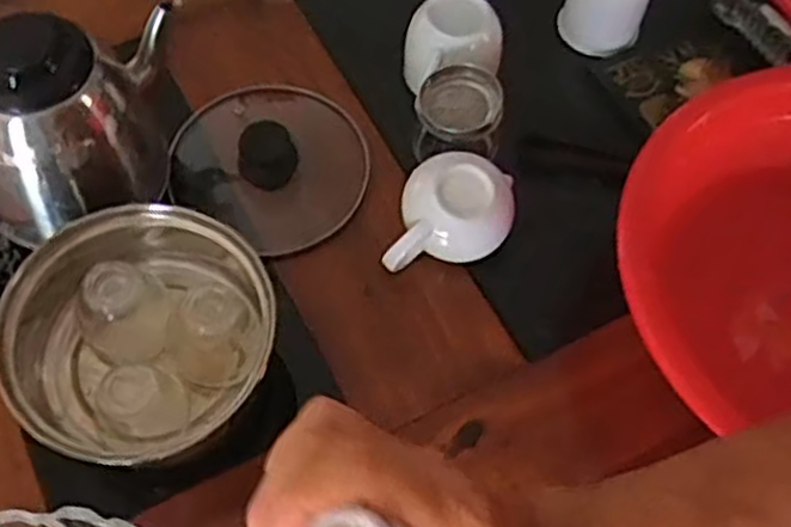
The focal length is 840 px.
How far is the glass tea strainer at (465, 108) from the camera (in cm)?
62.8
